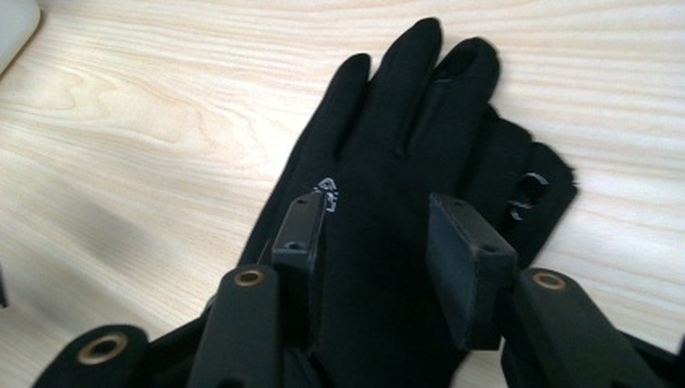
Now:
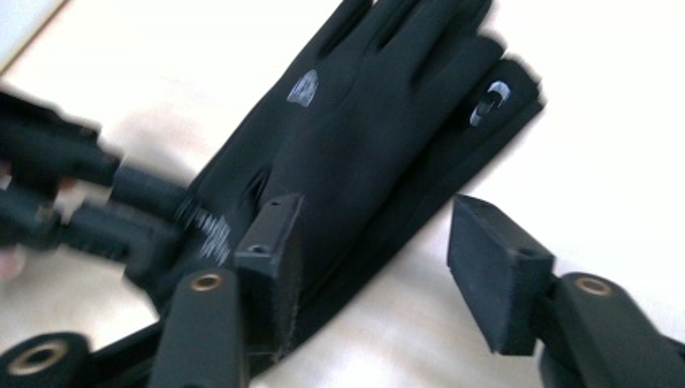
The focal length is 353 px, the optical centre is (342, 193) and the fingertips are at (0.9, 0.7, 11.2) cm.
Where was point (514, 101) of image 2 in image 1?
[554, 189]
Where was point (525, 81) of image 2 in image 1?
[560, 168]
